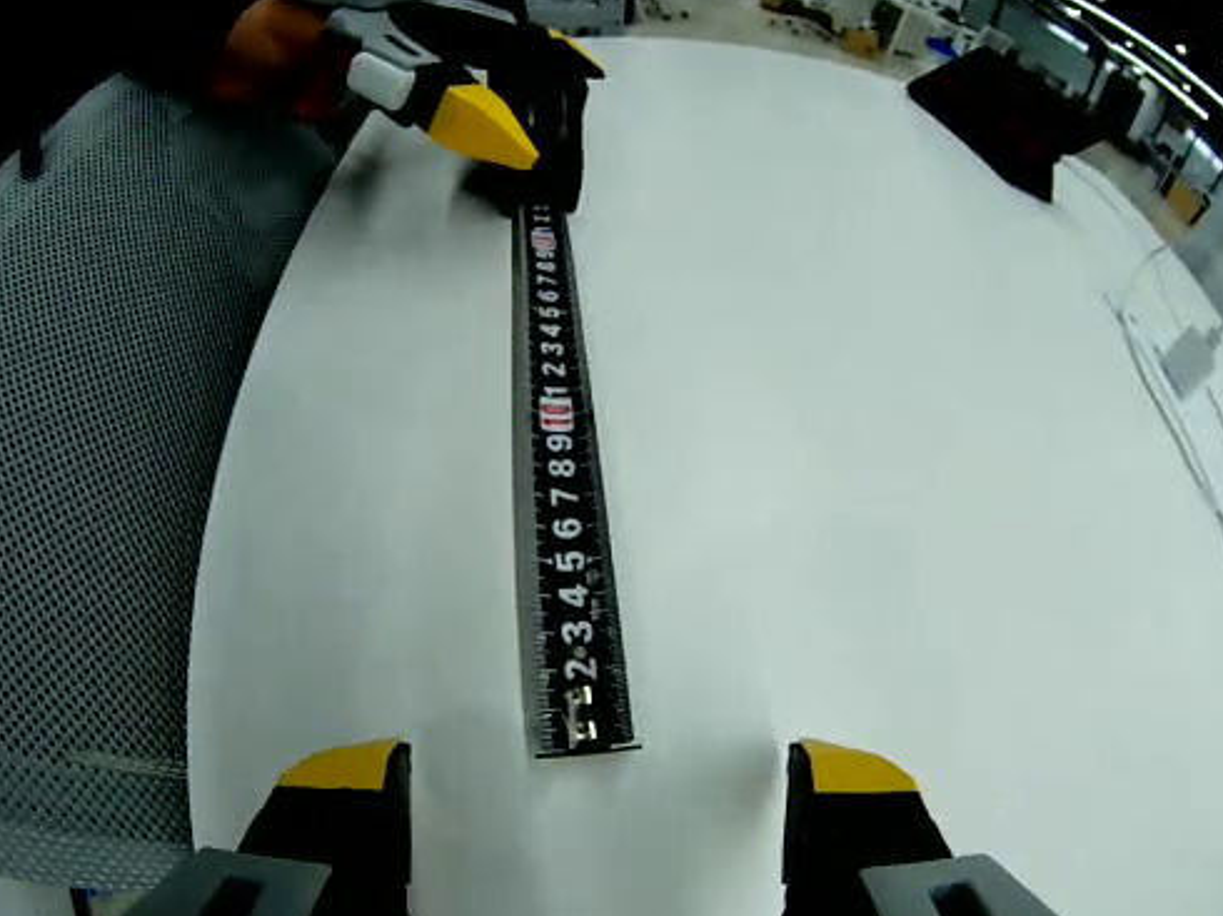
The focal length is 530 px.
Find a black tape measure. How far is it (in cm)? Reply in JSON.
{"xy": [577, 687], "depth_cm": 13.0}
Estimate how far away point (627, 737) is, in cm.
12.5
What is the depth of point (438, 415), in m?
0.18
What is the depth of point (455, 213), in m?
0.24
